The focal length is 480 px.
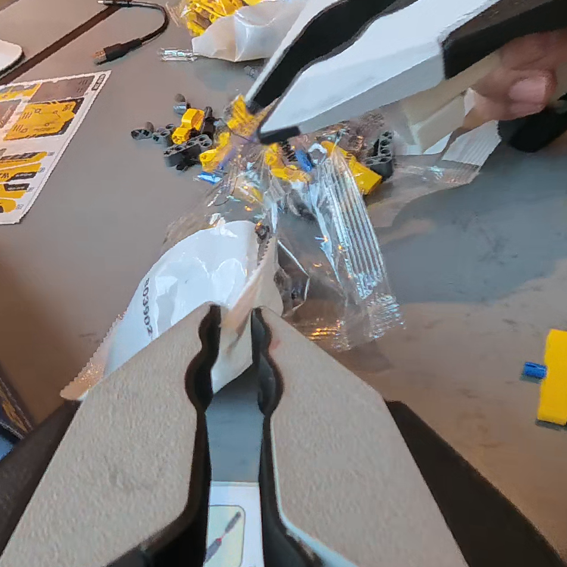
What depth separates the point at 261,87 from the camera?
195 mm

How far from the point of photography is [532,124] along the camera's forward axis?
0.253 m

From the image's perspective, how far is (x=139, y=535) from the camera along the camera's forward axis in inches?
2.46

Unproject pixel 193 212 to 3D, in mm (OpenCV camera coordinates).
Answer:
(-52, -36, 271)

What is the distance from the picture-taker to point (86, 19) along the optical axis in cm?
51.7

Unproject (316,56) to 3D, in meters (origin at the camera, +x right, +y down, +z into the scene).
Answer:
(0.010, -0.082, 0.198)

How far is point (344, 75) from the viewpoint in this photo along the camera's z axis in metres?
0.176

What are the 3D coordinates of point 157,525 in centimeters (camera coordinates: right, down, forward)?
(-1.9, 3.6, 6.5)

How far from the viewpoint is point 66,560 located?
0.058 metres

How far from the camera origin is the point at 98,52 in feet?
1.447

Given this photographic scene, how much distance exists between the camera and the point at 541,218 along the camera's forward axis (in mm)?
244

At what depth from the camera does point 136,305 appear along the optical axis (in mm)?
176
